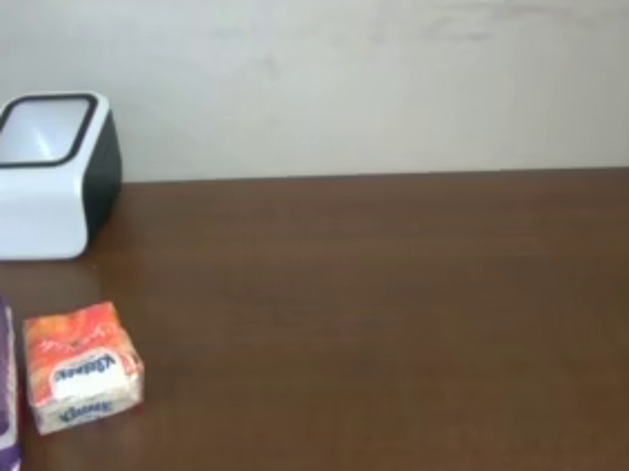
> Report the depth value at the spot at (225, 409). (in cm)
37.1cm
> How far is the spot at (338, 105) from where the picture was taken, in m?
0.613m
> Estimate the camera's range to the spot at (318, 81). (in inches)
23.8in
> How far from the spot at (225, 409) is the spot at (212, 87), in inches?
12.9in
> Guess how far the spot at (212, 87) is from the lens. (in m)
0.616m
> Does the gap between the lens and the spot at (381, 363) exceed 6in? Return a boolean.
true
